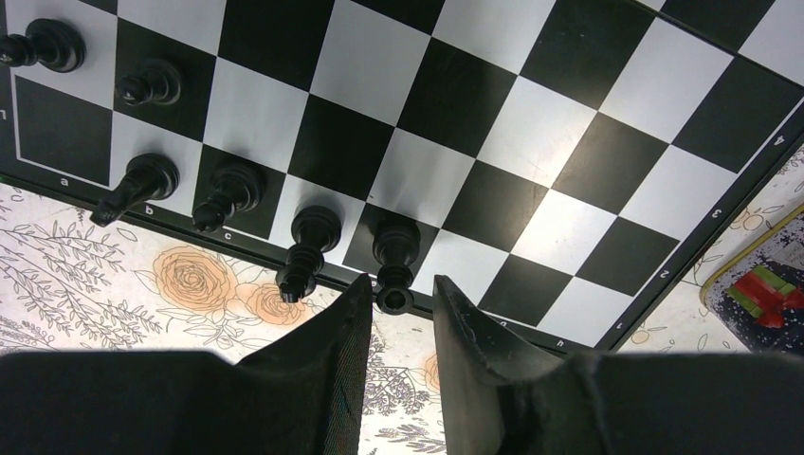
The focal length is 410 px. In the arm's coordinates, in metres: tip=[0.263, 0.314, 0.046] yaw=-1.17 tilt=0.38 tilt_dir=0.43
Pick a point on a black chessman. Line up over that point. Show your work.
Black chessman: at (149, 182)
Where the gripper would land: (403, 282)
Gap right in the picture ≈ -0.089 m
Gap up in the picture ≈ 0.036 m
Picture right, in the arm's axes = (cos(yaw), sin(yaw)) = (cos(-1.17), sin(-1.17)) = (0.390, -0.921)
Picture up, in the arm's axes = (-sin(yaw), cos(yaw)) = (0.921, 0.390)
Move = gap right × picture right + gap up × picture up = -0.089 × (0.390, -0.921) + 0.036 × (0.921, 0.390) = (-0.002, 0.096) m
Target = tip + move = (0.263, 0.314) + (-0.002, 0.096) = (0.261, 0.410) m
Distance to move = √((-0.002)² + 0.096²) = 0.096 m
Lined up before moving (within 0.02 m)? 0.096 ≥ 0.02, so no
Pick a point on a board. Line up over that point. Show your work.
Board: at (568, 128)
Where the gripper would land: (403, 282)
Gap right in the picture ≈ 0.058 m
Gap up in the picture ≈ 0.050 m
Picture right, in the arm's axes = (cos(yaw), sin(yaw)) = (cos(-1.17), sin(-1.17)) = (0.390, -0.921)
Picture up, in the arm's axes = (-sin(yaw), cos(yaw)) = (0.921, 0.390)
Move = gap right × picture right + gap up × picture up = 0.058 × (0.390, -0.921) + 0.050 × (0.921, 0.390) = (0.069, -0.034) m
Target = tip + move = (0.263, 0.314) + (0.069, -0.034) = (0.332, 0.280) m
Distance to move = √(0.069² + (-0.034)²) = 0.077 m
Lined up before moving (within 0.02 m)? 0.077 ≥ 0.02, so no
